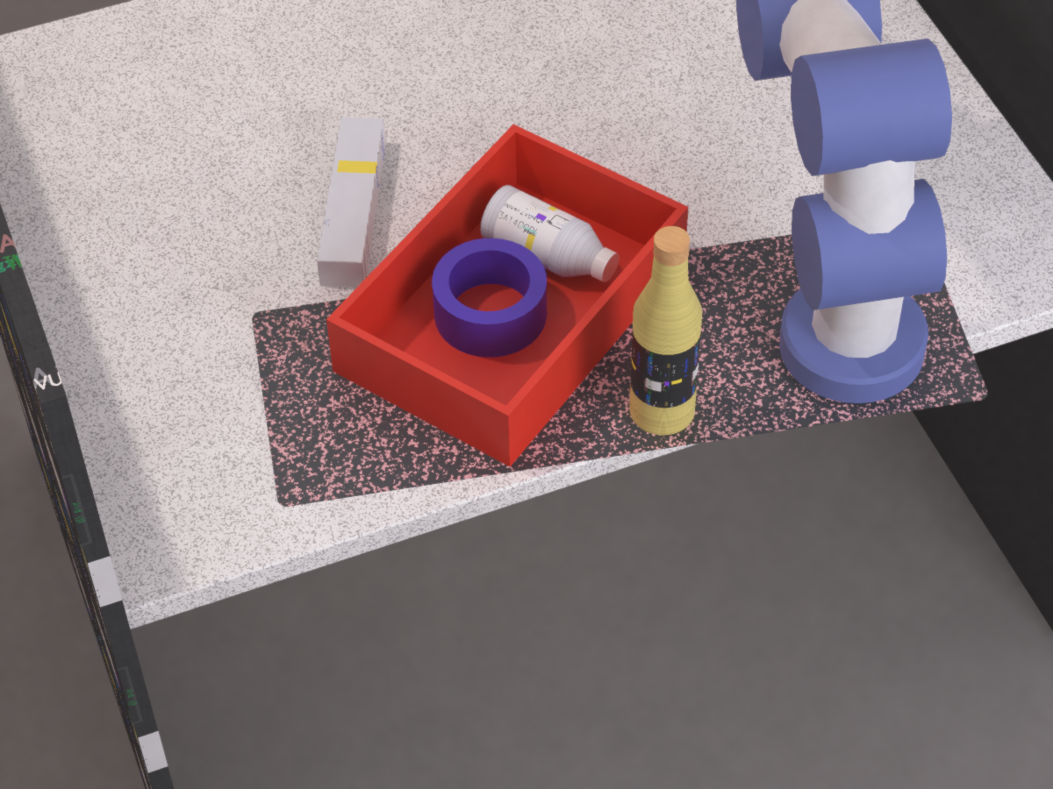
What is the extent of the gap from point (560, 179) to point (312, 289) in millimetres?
264

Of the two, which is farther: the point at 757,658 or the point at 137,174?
the point at 757,658

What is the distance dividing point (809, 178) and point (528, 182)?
0.281 m

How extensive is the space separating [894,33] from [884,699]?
803 millimetres

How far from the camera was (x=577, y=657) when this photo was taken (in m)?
2.742

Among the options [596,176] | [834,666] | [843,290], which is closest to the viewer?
[843,290]

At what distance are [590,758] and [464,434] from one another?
0.728 m

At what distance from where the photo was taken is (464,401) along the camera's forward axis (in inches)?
79.37

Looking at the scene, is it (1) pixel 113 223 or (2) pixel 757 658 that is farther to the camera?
(2) pixel 757 658

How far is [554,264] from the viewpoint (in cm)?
215.3

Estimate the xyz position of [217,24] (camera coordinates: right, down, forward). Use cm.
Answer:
(-32.9, -39.4, 241.8)

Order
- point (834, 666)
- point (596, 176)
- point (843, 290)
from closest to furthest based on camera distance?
point (843, 290) → point (596, 176) → point (834, 666)

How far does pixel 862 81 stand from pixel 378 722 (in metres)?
1.124

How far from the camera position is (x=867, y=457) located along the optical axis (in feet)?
9.594

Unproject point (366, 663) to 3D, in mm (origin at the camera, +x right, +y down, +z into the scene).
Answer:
(-193, 324, 2740)

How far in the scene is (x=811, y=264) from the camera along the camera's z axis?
78.65 inches

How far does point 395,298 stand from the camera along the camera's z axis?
2.144m

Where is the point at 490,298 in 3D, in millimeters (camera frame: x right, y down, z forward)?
(-34, -92, 2168)

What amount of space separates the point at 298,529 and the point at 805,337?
0.496m

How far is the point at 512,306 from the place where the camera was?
209.9cm

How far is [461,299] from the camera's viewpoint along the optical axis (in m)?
2.168

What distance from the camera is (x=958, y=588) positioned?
279.7cm
